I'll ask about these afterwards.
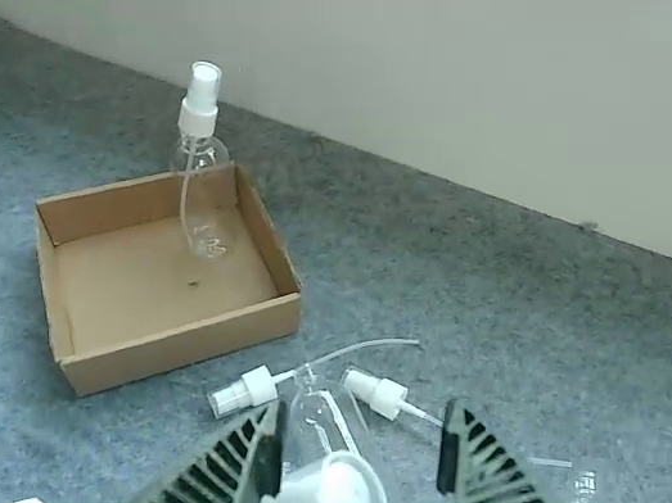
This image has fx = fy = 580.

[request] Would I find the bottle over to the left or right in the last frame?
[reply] left
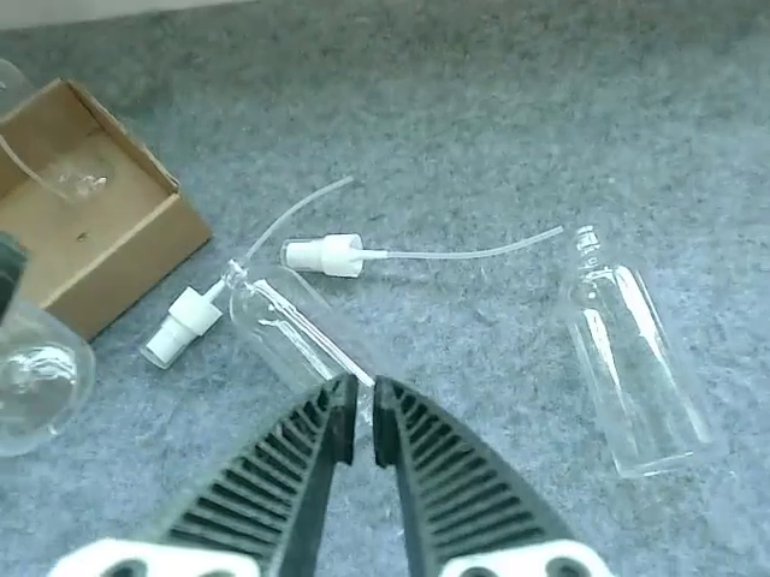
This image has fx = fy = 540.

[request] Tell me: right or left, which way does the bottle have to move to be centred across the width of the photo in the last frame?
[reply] left
